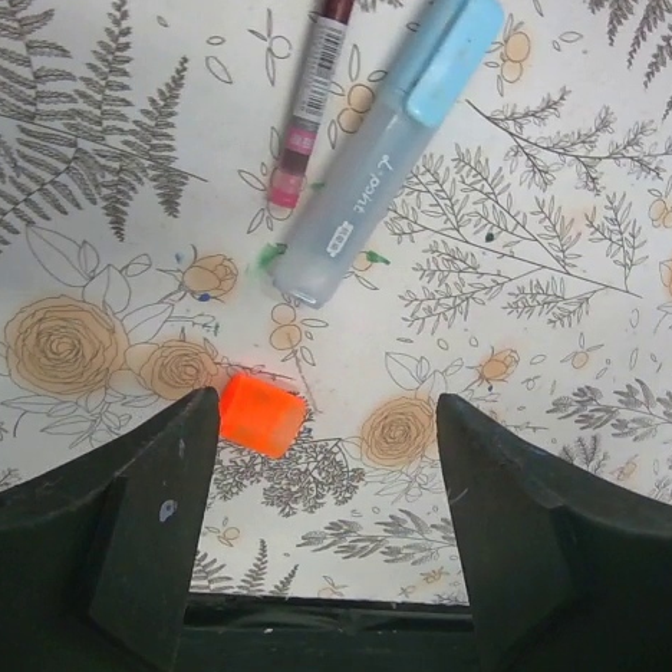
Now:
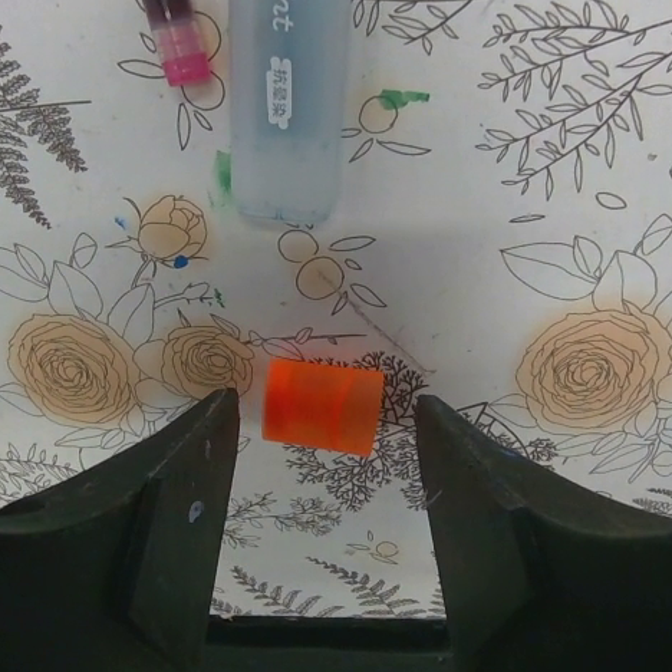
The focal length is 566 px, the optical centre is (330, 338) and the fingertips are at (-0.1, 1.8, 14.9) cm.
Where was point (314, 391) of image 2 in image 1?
[261, 406]
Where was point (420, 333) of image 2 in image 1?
[325, 386]
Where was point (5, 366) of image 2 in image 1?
[0, 326]
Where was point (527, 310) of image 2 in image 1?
[384, 389]
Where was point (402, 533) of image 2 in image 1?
[249, 522]
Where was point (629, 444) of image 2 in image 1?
[401, 479]
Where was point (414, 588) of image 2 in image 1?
[236, 567]
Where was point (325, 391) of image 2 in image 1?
[268, 407]
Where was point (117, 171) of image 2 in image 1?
[197, 227]
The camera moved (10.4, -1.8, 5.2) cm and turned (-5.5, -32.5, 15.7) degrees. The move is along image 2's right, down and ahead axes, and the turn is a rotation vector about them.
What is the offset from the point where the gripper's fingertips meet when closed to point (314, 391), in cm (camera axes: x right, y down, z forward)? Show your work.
In image 1: (261, 406)
Lens distortion: small
Without the rotation = (261, 406) rotated by (5.5, 32.5, -15.7) degrees = (612, 325)
Parallax in x = 612 - 314 = 298 px
Pixels from centre = 612 - 330 = 282 px
Depth = (focal length * move right - pixels from centre * move ahead) / parallax = (566 * 10.4 - 282 * 5.2) / 298 = (5886.4 - 1466.4) / 298 = 4420 / 298 = 14.8 cm
Right of the camera = (x - centre x) * depth / focal length = (314 - 330) * 14.8 / 566 = -0.4 cm
Down from the camera = (y - centre y) * depth / focal length = (391 - 338) * 14.8 / 566 = 1.4 cm
From the fingertips = (right, down, depth) - fingertips = (-0.4, 1.4, 14.8) - (-0.1, 1.8, 14.9) = (-0.3, -0.4, -0.1) cm
Between the fingers? yes
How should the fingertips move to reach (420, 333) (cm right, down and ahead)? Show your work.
In image 1: (325, 386)
Lens distortion: small
Without the rotation = (325, 386) rotated by (5.5, 32.5, -15.7) degrees = (687, 284)
Parallax in x = 687 - 420 = 267 px
Pixels from centre = 687 - 330 = 357 px
Depth = (focal length * move right - pixels from centre * move ahead) / parallax = (566 * 10.4 - 357 * 5.2) / 267 = (5886.4 - 1856.4) / 267 = 4030 / 267 = 15.1 cm
Right of the camera = (x - centre x) * depth / focal length = (420 - 330) * 15.1 / 566 = 2.4 cm
Down from the camera = (y - centre y) * depth / focal length = (333 - 338) * 15.1 / 566 = -0.1 cm
From the fingertips = (right, down, depth) - fingertips = (2.4, -0.1, 15.1) - (-0.1, 1.8, 14.9) = (2.5, -1.9, 0.2) cm
Between the fingers? no
